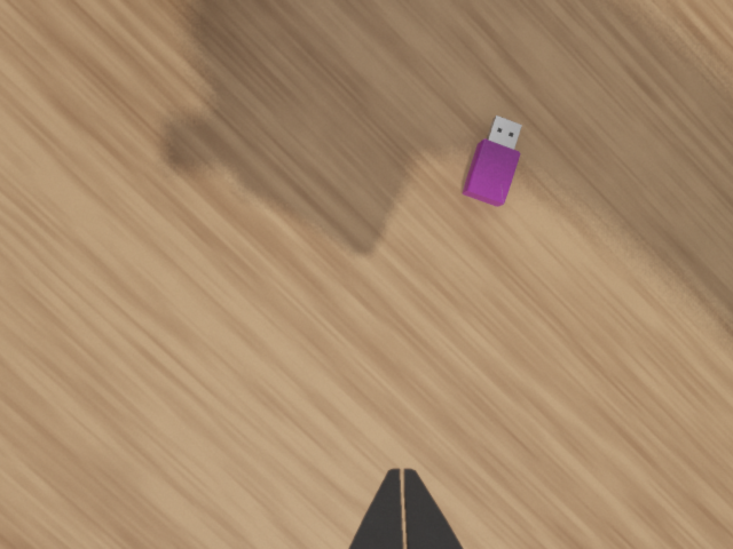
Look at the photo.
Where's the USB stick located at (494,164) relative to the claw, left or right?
right
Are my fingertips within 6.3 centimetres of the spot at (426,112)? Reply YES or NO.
NO
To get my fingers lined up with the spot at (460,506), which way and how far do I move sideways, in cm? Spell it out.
right three centimetres
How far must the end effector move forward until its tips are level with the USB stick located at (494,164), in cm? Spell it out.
eleven centimetres
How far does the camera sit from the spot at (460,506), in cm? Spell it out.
twenty-two centimetres
